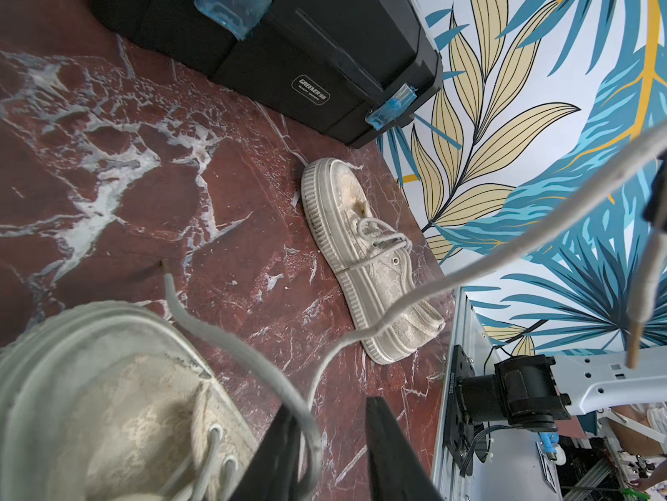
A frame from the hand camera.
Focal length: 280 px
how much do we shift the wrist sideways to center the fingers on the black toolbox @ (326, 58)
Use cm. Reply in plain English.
From here, 0.6 centimetres to the left.

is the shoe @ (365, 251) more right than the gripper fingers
Yes.

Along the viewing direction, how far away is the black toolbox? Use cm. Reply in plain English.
Roughly 29.6 centimetres from the viewpoint.

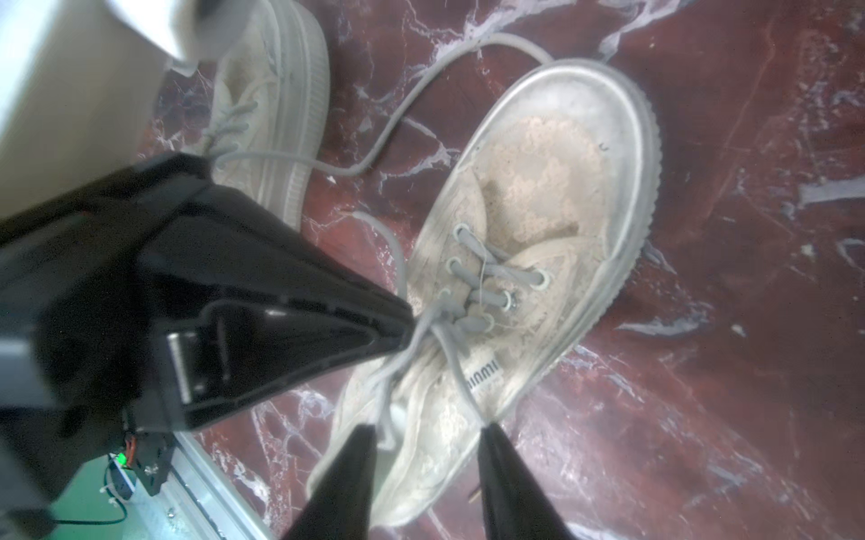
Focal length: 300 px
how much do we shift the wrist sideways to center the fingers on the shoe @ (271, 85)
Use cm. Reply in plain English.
From here, 11.2 centimetres to the left.

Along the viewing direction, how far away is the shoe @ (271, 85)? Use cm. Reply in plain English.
Roughly 21.9 centimetres from the viewpoint.

